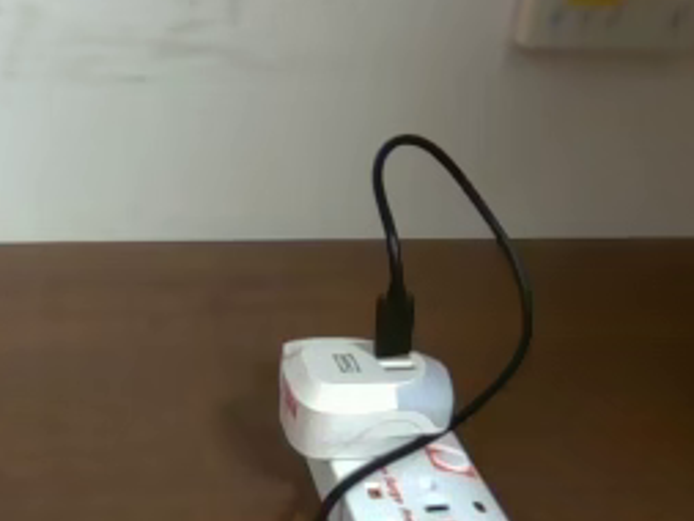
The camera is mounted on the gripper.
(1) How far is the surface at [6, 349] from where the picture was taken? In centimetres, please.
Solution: 46.2 centimetres
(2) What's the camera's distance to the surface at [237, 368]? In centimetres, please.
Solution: 47.7 centimetres
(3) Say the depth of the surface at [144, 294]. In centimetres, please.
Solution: 54.7 centimetres
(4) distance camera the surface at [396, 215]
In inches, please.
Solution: 26.5 inches
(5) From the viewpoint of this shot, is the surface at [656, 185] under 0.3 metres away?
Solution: No
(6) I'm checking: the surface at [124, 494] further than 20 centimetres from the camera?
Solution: Yes
